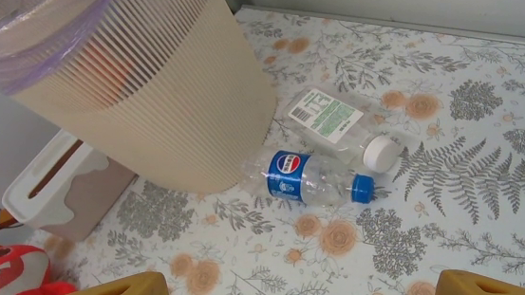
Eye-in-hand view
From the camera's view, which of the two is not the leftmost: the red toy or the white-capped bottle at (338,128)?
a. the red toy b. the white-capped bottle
b
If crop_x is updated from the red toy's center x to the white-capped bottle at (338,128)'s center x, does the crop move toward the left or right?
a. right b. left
a
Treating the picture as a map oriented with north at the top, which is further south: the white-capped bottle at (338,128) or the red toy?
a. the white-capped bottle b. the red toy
b
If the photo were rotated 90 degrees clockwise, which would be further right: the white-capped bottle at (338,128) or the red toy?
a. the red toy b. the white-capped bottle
b
